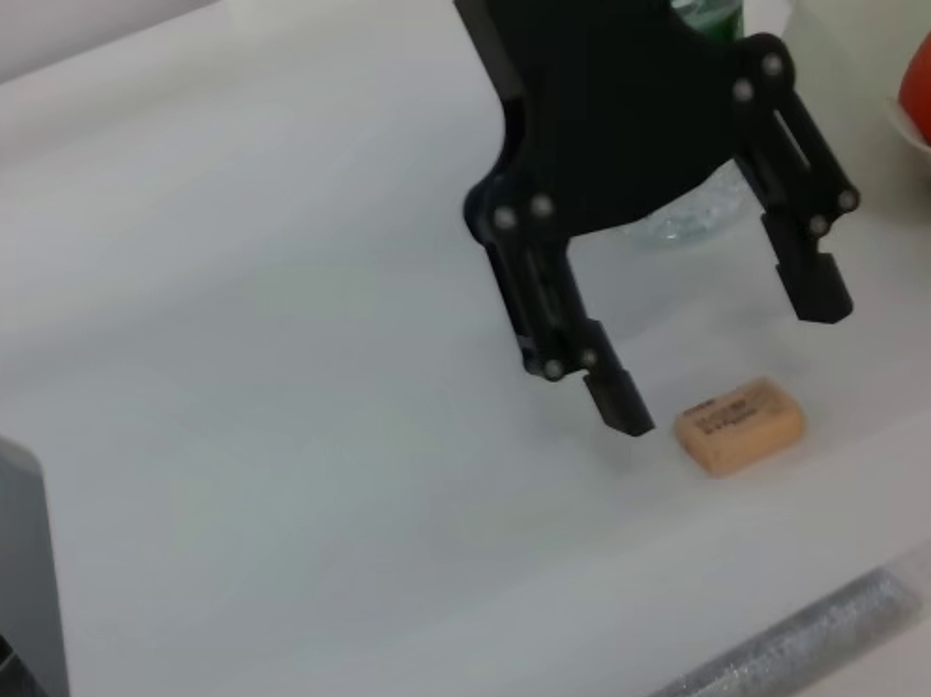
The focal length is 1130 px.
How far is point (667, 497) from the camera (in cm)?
34.4
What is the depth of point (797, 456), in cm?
34.3
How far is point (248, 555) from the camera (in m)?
0.37
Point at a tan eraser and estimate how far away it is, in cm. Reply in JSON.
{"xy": [742, 422], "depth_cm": 34.4}
